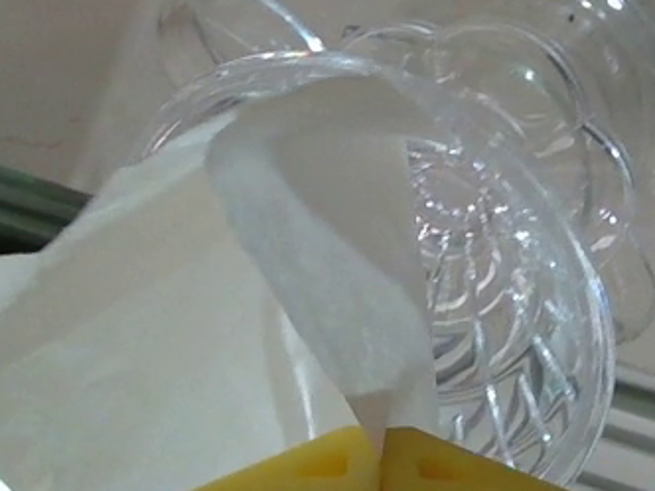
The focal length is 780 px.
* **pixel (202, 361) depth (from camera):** 5.0 inches.
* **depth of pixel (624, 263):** 11.9 inches.
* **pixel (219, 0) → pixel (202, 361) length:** 9.3 inches.
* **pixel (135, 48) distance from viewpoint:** 14.2 inches.
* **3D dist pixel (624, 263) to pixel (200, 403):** 8.7 inches.
